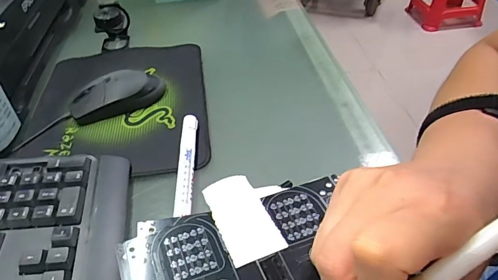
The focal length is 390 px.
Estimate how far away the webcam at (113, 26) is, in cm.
58.4
